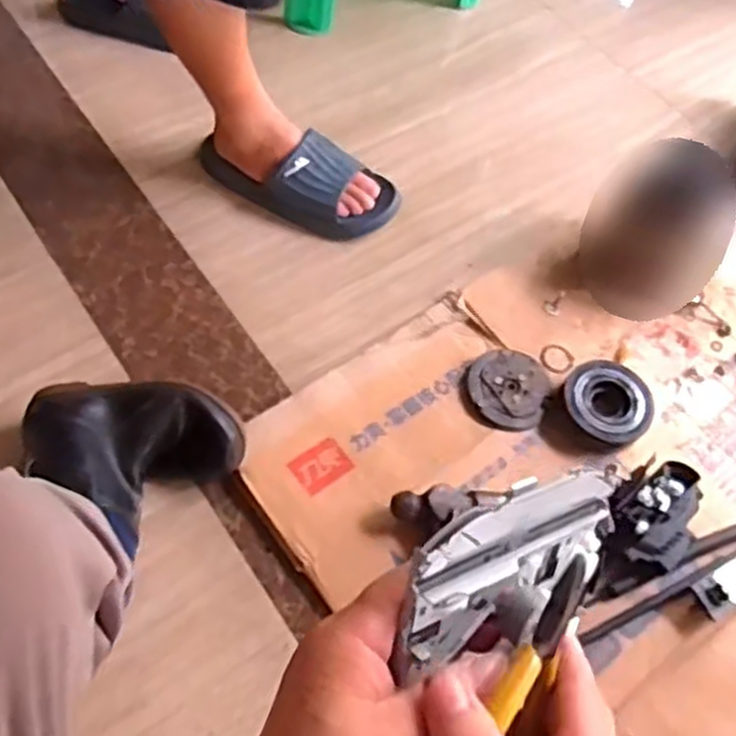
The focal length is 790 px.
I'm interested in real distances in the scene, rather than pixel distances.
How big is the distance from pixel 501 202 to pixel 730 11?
73.0 centimetres

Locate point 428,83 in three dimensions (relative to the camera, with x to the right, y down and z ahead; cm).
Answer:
(10.1, -47.2, 128.6)

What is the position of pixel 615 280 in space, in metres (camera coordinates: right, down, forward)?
(0.331, -0.118, 1.062)

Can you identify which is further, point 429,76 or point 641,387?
point 429,76

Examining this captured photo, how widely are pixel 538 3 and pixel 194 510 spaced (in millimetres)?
1152

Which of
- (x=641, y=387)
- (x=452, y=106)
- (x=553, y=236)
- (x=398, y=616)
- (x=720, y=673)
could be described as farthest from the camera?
(x=452, y=106)

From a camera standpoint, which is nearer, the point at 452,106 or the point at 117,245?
the point at 117,245

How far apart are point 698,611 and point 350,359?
1.532ft

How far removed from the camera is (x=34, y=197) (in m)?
1.08

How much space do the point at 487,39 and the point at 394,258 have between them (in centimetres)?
57.1

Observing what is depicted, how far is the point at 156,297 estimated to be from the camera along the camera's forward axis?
997mm

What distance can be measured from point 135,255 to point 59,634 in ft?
2.41

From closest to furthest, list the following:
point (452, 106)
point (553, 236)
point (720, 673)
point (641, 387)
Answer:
1. point (720, 673)
2. point (641, 387)
3. point (553, 236)
4. point (452, 106)

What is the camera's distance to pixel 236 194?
1.12 metres

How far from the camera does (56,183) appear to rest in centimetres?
111.2

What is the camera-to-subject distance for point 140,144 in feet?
3.78

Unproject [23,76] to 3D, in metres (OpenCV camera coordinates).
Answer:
(-0.556, -0.469, 1.226)

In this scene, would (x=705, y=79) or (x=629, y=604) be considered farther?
(x=705, y=79)

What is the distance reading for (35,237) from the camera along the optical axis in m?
1.02

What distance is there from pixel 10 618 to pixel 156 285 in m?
0.70

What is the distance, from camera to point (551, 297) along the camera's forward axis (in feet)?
3.46

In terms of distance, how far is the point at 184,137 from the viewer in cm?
116.0

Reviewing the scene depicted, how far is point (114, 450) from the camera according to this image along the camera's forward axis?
2.635ft
